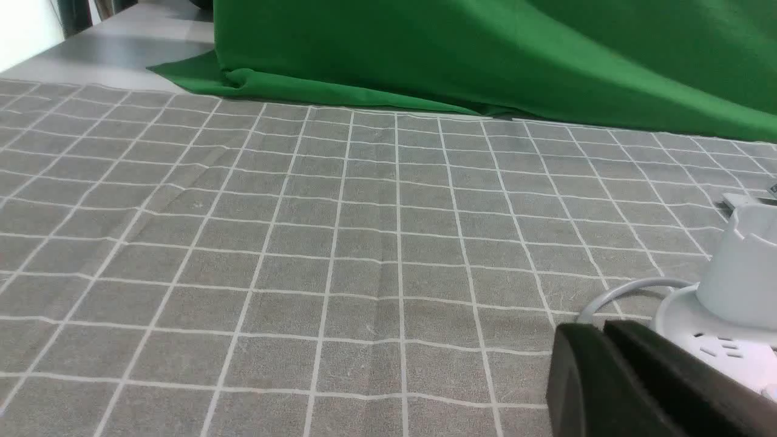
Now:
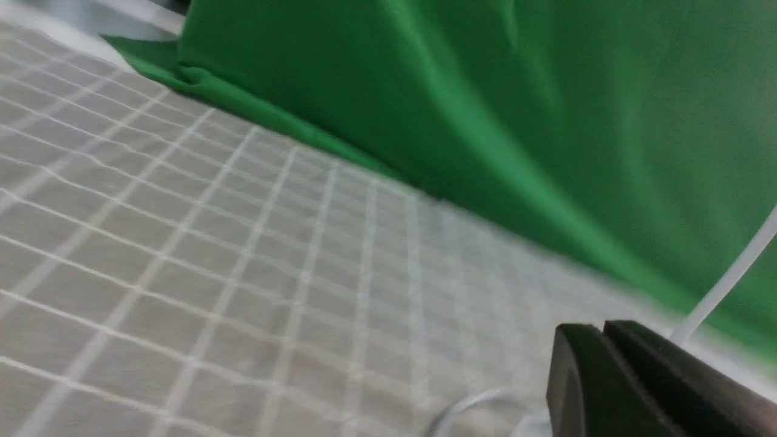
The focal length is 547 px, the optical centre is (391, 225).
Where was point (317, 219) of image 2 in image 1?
[393, 175]
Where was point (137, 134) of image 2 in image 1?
[207, 150]
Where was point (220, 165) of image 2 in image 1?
[289, 154]
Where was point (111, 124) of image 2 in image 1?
[182, 148]
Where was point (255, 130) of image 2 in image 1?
[310, 110]
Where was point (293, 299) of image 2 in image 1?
[393, 258]
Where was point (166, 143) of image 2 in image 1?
[235, 150]
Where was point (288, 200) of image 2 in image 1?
[359, 167]
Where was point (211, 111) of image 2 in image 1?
[265, 106]
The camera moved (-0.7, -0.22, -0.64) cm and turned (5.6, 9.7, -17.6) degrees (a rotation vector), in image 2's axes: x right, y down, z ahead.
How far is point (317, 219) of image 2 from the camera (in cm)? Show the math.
Match in image 1: (393, 175)
Lens distortion: small
With the camera's turn undone = (393, 175) rotated by (-5.6, -9.7, 17.6) degrees = (308, 216)
Shift in x = 308 − 317 = -9 px, too small to triangulate
Depth by eye ≈ 51.7 cm
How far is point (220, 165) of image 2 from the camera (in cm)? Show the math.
Match in image 1: (289, 154)
Lens distortion: small
With the camera's turn undone = (289, 154) rotated by (-5.6, -9.7, 17.6) degrees = (212, 162)
Shift in x = 212 − 220 = -8 px, too small to triangulate
Depth by eye ≈ 52.8 cm
